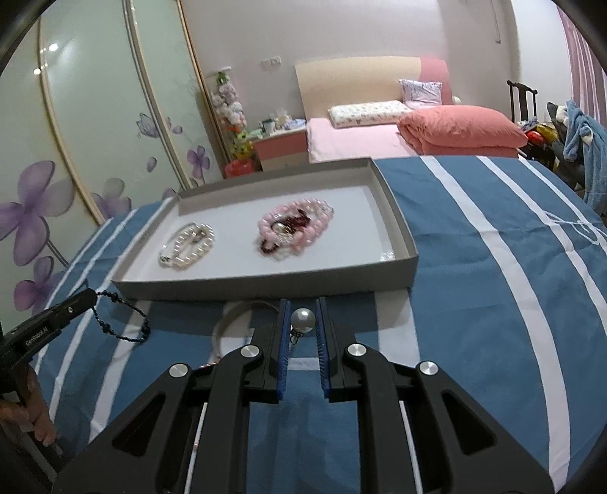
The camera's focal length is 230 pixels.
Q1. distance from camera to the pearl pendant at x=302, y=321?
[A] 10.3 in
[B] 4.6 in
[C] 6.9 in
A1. B

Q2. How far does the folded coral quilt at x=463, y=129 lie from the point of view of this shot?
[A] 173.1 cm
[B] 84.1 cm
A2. B

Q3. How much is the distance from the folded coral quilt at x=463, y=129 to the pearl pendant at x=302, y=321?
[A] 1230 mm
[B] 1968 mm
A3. A

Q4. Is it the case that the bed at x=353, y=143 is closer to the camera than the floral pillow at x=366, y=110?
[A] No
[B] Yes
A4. B

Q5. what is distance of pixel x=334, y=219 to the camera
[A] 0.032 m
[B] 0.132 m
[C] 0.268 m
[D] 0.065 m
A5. C

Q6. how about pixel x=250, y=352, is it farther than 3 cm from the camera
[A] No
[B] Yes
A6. B

